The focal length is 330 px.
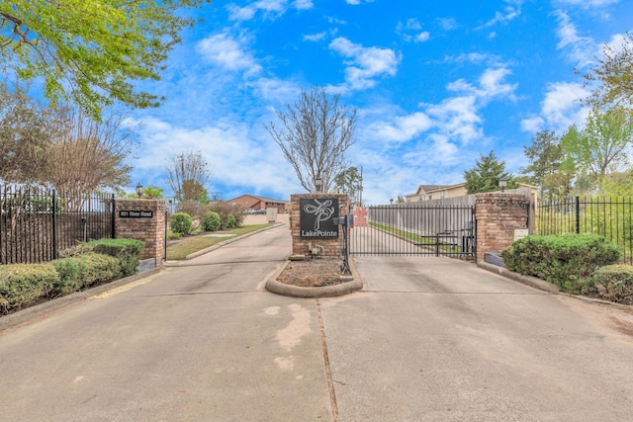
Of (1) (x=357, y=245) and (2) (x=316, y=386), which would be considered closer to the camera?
(2) (x=316, y=386)

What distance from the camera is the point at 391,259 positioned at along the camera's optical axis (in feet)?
34.0

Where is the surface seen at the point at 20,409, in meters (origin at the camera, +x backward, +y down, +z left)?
(-2.53, 1.55, 2.31)

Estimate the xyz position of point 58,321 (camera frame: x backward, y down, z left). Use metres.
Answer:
(-4.73, 1.61, 3.75)

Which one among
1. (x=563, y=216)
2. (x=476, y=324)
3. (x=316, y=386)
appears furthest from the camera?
(x=563, y=216)

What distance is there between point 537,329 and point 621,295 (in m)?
2.35

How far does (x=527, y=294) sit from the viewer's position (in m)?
6.07

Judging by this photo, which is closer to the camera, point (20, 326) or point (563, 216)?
point (20, 326)

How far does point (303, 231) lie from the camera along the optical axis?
9.84 m

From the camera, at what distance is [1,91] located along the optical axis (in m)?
11.2

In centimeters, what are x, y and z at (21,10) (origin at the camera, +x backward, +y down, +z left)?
(-561, -346, 509)

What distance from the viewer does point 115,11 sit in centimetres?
588

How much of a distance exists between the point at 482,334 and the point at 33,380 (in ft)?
15.6

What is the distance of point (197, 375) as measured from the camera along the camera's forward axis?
301cm

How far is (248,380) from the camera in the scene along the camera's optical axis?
2883 millimetres

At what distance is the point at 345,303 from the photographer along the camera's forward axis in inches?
209

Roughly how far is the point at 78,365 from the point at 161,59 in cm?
740

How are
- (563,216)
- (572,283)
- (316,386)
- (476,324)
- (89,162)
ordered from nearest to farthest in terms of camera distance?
(316,386) → (476,324) → (572,283) → (563,216) → (89,162)

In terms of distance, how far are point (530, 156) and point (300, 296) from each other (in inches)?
2103

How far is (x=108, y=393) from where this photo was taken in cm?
273

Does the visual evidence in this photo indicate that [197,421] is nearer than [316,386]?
Yes

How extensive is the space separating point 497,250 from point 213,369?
8651 millimetres

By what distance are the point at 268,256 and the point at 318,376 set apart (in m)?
8.21
